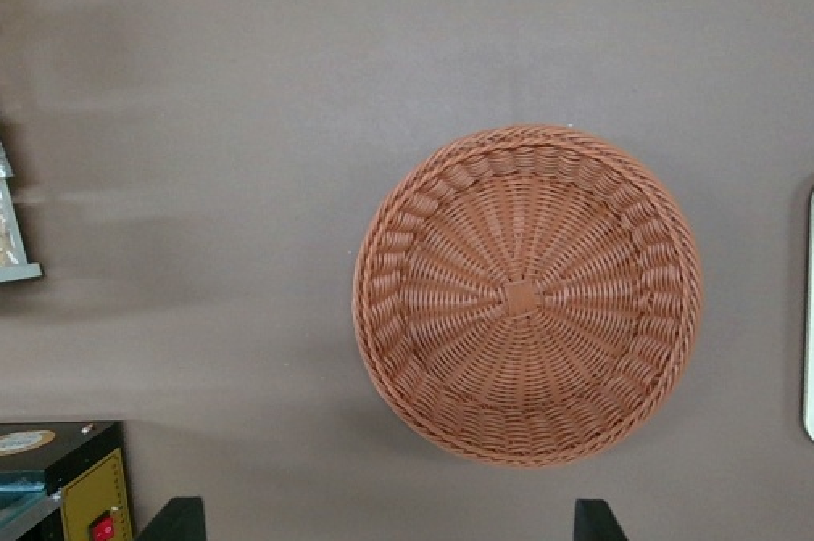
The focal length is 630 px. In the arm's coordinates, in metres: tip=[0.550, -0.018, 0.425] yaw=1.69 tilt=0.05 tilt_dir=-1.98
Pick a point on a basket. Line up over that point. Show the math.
Basket: at (526, 295)
Going straight down, the gripper lands at: (446, 302)
Error right in the picture ≈ 0.072 m
Error up in the picture ≈ 0.006 m
Picture right, in the arm's axes = (cos(yaw), sin(yaw)) = (cos(1.69), sin(1.69)) = (-0.119, 0.993)
Picture up, in the arm's axes = (-sin(yaw), cos(yaw)) = (-0.993, -0.119)
Move = error right × picture right + error up × picture up = 0.072 × (-0.119, 0.993) + 0.006 × (-0.993, -0.119) = (-0.015, 0.071) m
New position = tip + move = (0.550, -0.018) + (-0.015, 0.071) = (0.535, 0.053) m
Length of the move = √((-0.015)² + 0.071²) = 0.073 m
Lined up before the move (within 0.02 m)? 0.073 ≥ 0.02, so no
